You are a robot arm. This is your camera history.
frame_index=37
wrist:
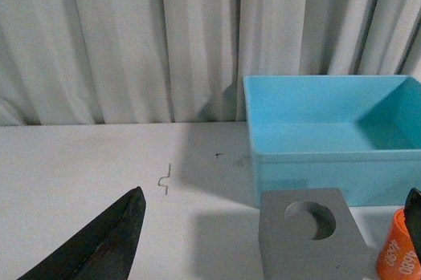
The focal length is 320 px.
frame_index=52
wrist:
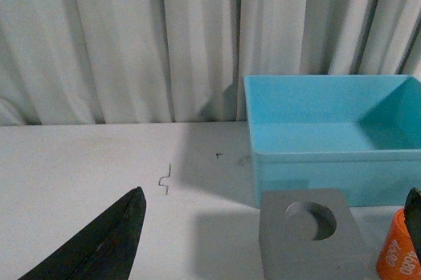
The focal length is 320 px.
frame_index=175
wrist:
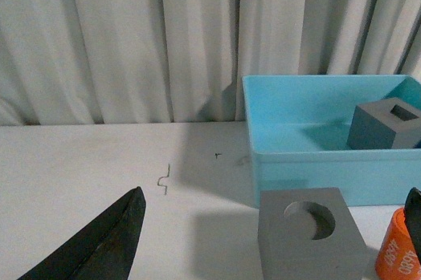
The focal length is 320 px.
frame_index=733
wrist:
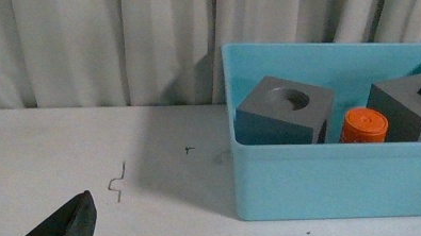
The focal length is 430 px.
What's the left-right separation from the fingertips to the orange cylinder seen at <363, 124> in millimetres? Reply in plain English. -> Just about 143 millimeters to the right.
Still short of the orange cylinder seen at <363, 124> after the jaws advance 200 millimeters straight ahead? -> yes
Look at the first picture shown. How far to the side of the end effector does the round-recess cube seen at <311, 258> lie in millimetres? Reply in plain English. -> 54 millimeters to the right.
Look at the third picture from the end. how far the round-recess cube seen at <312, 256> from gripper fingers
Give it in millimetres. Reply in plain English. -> 209 millimeters in a straight line.
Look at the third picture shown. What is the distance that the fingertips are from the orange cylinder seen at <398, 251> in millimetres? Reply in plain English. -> It measures 280 millimeters.
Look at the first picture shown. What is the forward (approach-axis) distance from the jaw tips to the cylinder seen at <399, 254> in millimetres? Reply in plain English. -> Roughly 131 millimeters ahead of the tips.
